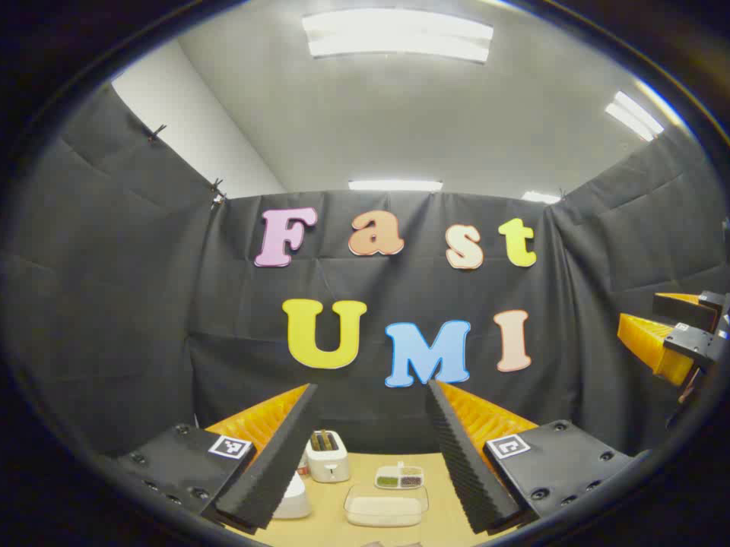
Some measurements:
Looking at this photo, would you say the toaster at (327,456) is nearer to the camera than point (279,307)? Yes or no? yes
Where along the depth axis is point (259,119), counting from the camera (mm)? 2375 millimetres
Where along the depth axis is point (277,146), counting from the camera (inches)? 115.1 inches
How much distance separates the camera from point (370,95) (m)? 1.905 metres
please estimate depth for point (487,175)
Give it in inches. 103.4 inches
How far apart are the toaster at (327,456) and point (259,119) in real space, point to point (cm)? 370.3 centimetres
